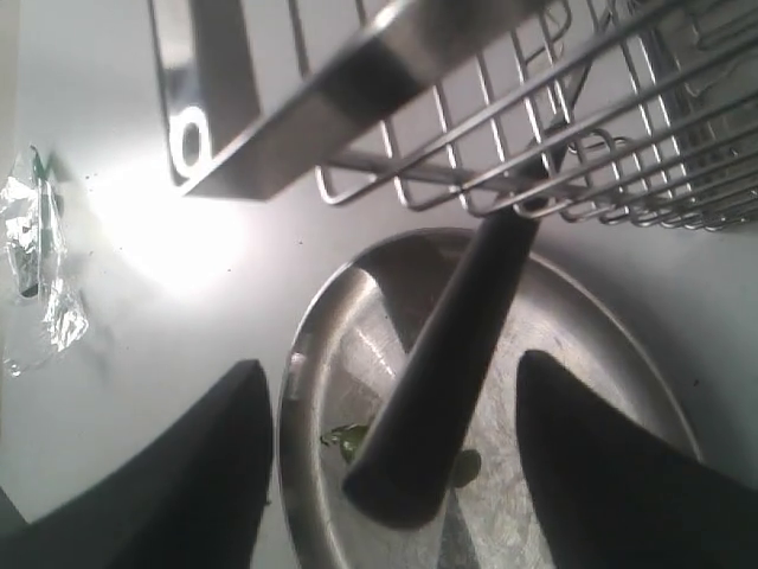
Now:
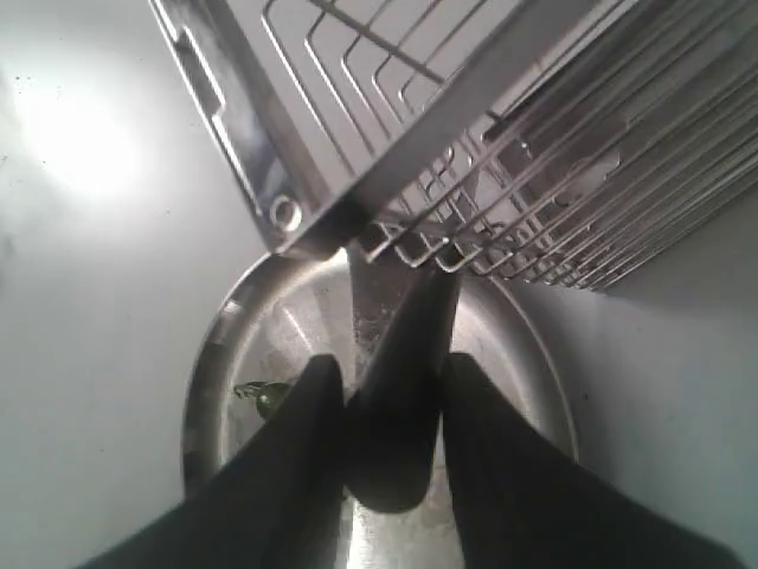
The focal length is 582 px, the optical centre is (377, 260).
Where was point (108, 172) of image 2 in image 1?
[173, 246]
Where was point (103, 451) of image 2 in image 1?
hidden
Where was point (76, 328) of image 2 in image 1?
[174, 402]
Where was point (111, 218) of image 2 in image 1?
[184, 289]
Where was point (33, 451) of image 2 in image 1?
hidden
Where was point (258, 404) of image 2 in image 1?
[342, 452]
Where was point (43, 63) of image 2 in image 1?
[105, 159]
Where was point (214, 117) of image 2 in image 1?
moved
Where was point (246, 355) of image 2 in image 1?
[325, 400]
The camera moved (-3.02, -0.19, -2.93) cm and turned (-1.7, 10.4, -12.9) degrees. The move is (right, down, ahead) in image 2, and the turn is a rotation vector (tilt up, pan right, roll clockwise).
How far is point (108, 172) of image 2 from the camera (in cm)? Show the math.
Match in image 1: (173, 246)
Lens distortion: small
Corrected for the turn = (173, 246) rotated by (1.7, -10.4, 12.9) degrees = (56, 165)
Parallax in x = 56 - 108 = -52 px
Pixels from centre = 56 - 377 = -321 px
Depth = (focal length × move right - pixels from centre × move ahead) / parallax = (582 × (-3.02) - (-321) × (-2.93)) / (-52) = (-1757.64 - 940.53) / (-52) = -2698.17 / (-52) = 51.9 cm
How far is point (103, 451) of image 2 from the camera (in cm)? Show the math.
Match in image 1: hidden, so can't triangulate
Depth by eye ≈ 45.2 cm
